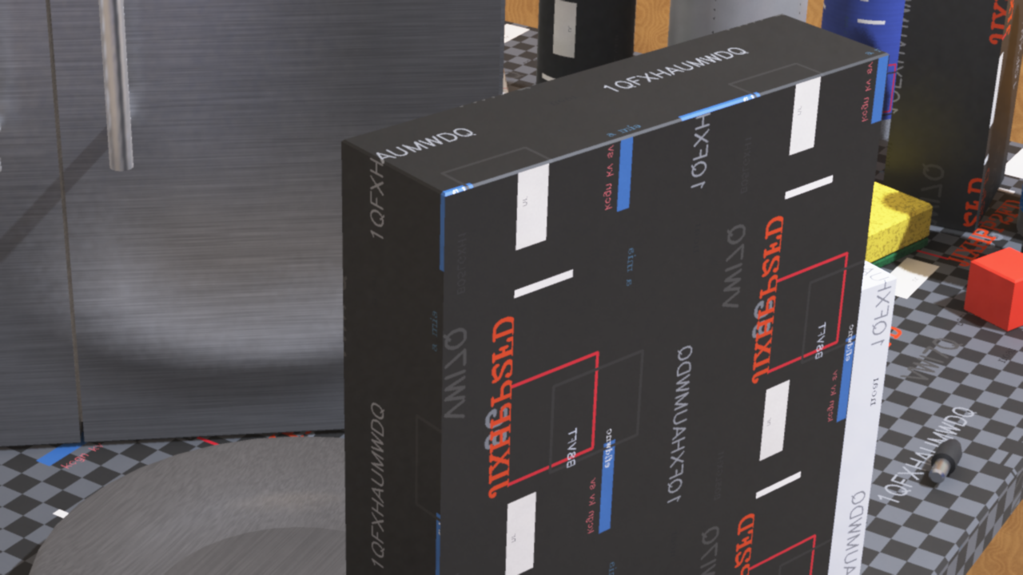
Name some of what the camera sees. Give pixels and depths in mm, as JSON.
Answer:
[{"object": "plug", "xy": [945, 460], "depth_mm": 1043}]

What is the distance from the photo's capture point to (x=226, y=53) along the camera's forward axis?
0.97 m

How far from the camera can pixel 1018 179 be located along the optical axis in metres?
1.39

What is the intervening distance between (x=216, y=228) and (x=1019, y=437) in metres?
0.43

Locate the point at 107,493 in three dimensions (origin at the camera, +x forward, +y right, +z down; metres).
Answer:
(0.969, -0.191, 0.097)

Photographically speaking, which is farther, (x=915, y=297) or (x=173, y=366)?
(x=915, y=297)

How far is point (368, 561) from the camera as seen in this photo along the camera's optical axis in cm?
74.7

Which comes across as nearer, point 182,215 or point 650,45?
point 182,215

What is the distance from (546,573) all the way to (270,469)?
0.29 meters

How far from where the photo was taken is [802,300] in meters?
0.79

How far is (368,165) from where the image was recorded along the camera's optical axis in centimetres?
67.4

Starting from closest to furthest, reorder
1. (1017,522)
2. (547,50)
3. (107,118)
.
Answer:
(107,118) < (547,50) < (1017,522)

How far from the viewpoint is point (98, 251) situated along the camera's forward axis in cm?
100.2

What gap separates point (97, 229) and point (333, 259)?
0.381 feet

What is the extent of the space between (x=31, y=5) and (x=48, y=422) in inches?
8.77

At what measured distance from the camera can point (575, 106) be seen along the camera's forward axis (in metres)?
0.71

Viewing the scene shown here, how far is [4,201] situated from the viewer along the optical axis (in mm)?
983

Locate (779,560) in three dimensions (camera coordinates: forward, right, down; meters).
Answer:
(0.849, 0.111, 0.113)
